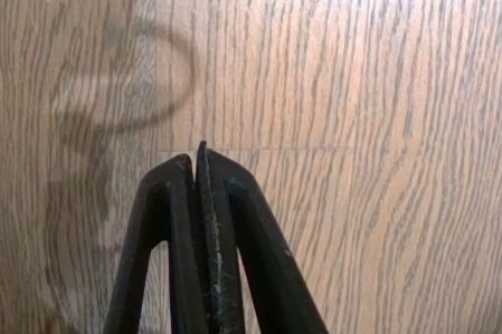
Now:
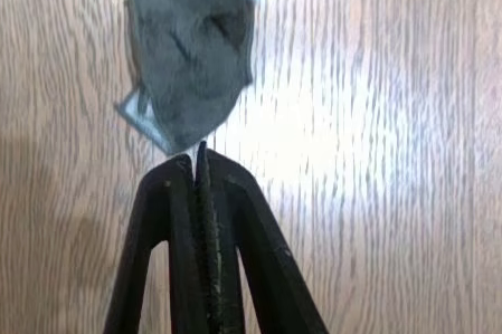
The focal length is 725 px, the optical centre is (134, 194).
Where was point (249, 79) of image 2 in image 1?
out of view
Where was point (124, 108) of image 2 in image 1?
out of view
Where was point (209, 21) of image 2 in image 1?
out of view
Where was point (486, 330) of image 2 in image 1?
out of view
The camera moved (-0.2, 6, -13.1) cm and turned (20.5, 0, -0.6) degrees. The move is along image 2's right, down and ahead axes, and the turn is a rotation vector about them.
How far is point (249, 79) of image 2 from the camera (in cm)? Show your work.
Match in image 1: out of view, so can't triangulate
Depth ≈ 55.8 cm
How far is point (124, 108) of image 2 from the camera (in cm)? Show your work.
Match in image 1: out of view, so can't triangulate
Depth ≈ 57.2 cm
